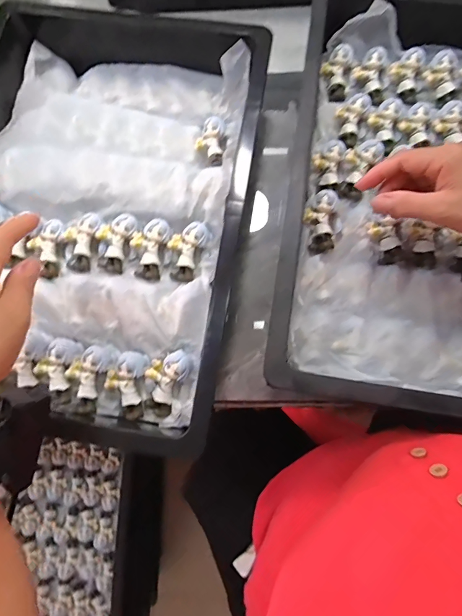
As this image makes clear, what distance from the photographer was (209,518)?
53.9 centimetres

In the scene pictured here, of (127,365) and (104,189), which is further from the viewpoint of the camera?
(104,189)

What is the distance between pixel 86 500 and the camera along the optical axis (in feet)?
2.437

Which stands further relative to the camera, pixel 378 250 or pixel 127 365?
pixel 378 250

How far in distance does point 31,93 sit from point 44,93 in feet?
0.047

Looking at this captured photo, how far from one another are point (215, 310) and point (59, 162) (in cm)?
24.9

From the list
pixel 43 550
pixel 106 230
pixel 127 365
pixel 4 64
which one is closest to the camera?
pixel 127 365

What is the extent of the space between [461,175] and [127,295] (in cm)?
30.4

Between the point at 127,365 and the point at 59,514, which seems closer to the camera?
the point at 127,365

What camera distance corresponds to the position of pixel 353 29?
0.445 m

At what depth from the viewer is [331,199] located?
0.398 meters

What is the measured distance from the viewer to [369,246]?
41.1 centimetres

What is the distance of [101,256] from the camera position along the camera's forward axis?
15.79 inches

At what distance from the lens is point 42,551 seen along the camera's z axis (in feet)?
2.412

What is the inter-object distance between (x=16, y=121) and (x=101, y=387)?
32.1cm

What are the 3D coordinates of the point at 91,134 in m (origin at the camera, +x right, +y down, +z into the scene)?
(-0.164, -0.204, 0.446)

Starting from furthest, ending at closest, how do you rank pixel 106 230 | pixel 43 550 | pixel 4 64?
pixel 43 550 > pixel 4 64 > pixel 106 230

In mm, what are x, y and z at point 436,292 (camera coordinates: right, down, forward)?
(211, -16, 387)

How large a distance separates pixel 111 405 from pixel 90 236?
0.175 meters

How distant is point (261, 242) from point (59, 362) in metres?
0.249

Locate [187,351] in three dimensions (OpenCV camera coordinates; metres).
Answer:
(-0.043, 0.043, 0.375)

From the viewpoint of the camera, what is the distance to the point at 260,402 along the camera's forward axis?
1.326ft

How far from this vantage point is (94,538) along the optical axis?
73.2cm
